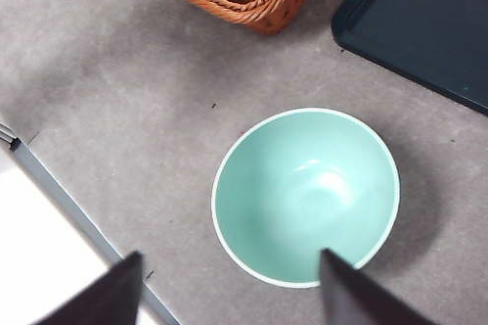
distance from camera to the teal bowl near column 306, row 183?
33.5 cm
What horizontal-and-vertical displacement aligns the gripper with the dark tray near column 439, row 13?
right: 16.7 cm, up: 5.2 cm
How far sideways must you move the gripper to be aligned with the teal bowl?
right: 5.9 cm
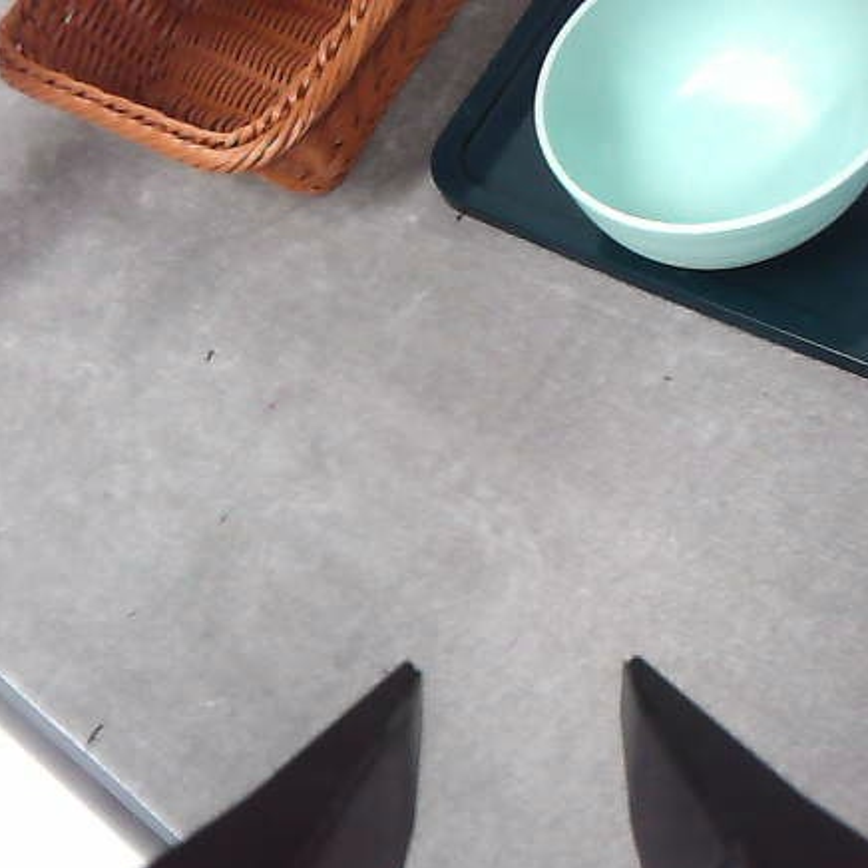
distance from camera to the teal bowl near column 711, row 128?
34.3 cm
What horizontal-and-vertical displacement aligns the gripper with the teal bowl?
right: 7.4 cm, up: 7.1 cm
